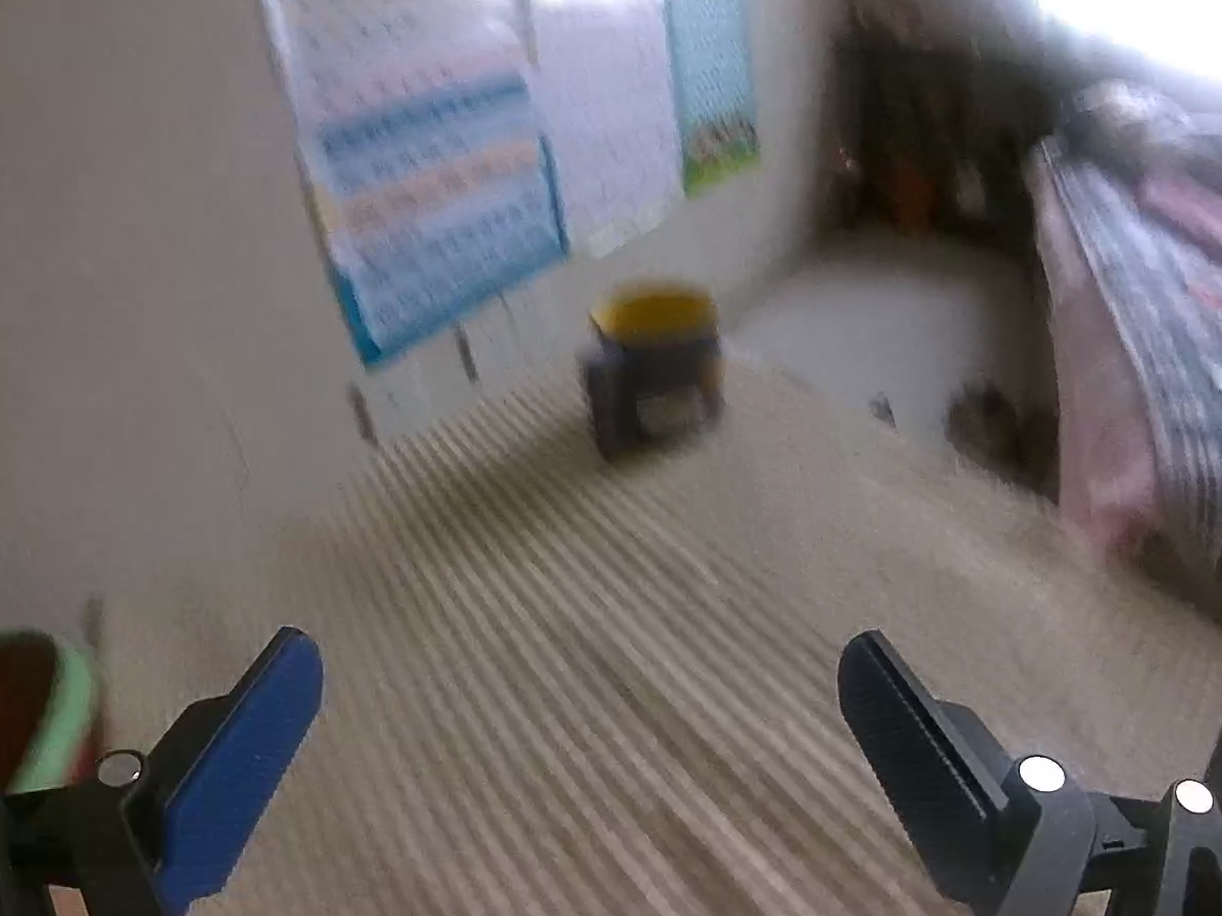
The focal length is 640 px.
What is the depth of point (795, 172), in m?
1.65
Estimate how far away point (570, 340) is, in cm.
102.1
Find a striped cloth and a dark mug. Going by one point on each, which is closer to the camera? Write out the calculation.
Striped cloth: at (580, 841), depth ≈ 22.2 cm
Dark mug: at (656, 362), depth ≈ 39.4 cm
Depths: 22.2 < 39.4
Closer: striped cloth
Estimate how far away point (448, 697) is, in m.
0.29
